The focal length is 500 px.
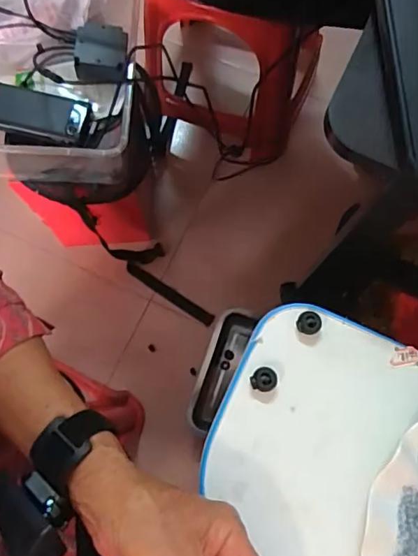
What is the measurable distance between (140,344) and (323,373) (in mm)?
687

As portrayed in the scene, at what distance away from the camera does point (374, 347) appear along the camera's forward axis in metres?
0.397

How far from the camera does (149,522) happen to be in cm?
31.3

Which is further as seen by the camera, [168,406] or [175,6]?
[168,406]

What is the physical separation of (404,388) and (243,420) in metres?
0.123

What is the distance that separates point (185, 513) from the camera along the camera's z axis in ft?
1.055

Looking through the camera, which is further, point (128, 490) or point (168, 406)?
point (168, 406)

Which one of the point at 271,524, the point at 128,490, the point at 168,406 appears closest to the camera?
the point at 128,490

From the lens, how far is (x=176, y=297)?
1.078 meters

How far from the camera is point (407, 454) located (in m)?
0.359

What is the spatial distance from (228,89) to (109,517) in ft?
3.534

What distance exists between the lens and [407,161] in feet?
1.030

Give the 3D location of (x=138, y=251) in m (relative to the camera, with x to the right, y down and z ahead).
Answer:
(-0.153, -0.060, 1.080)

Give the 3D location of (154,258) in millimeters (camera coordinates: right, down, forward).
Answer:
(-117, -43, 1078)

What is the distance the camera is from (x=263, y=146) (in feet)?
3.383

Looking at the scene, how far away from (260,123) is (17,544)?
84.8 centimetres

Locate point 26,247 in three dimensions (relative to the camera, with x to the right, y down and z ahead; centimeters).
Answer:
(-39.1, -6.7, 106.4)

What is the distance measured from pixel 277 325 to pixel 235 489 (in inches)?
4.74

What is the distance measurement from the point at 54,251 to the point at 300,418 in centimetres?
81.2

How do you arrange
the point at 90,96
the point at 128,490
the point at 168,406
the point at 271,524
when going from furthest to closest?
the point at 168,406 > the point at 90,96 > the point at 271,524 > the point at 128,490

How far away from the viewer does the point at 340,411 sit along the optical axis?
38.8 cm

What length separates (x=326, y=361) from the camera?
0.395 meters

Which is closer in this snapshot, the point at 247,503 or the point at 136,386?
the point at 247,503
